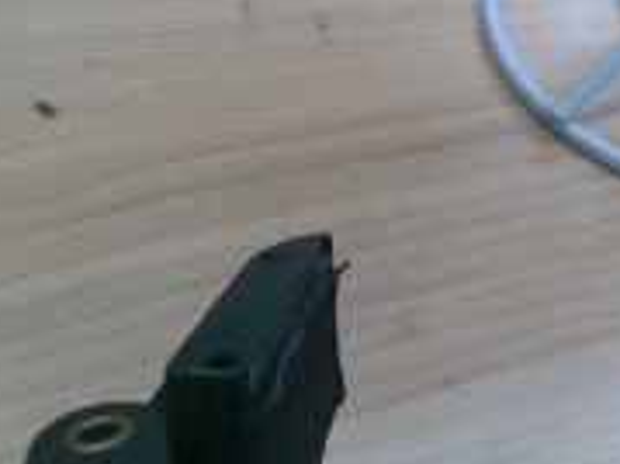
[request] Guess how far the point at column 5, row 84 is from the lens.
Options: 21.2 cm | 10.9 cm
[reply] 21.2 cm
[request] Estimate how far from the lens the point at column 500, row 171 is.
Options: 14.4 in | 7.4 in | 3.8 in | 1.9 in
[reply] 7.4 in
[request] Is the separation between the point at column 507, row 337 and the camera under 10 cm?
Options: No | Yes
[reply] No
